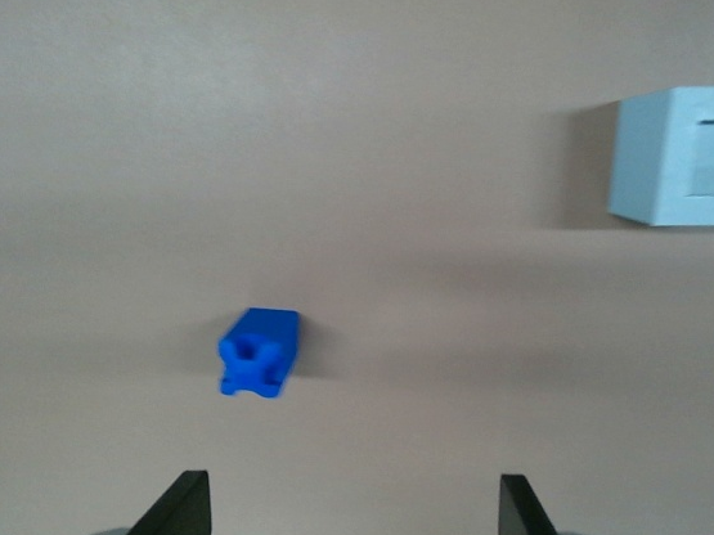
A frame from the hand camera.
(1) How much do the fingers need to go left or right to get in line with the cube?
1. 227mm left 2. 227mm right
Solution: 2
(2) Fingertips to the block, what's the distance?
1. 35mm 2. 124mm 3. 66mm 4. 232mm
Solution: 4
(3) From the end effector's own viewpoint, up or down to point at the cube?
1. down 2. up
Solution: 2
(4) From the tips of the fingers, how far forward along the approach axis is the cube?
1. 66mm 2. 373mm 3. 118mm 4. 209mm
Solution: 4
